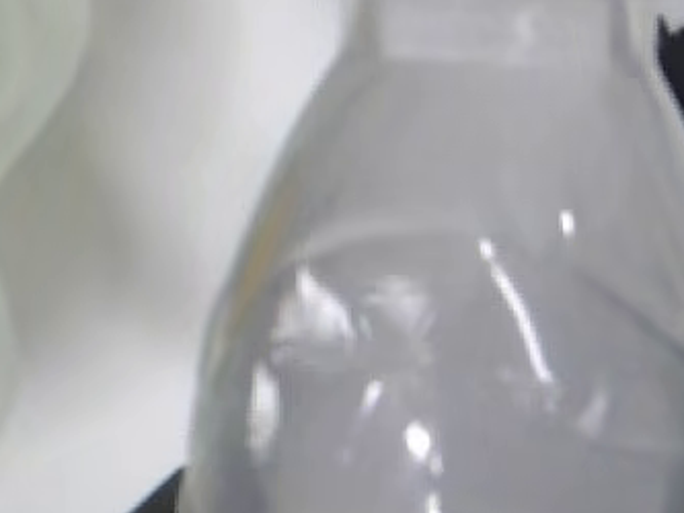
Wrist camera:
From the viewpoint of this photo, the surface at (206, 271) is 20.5cm away.
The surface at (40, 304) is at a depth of 21.3cm.
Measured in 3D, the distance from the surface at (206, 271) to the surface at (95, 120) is 3.6cm.
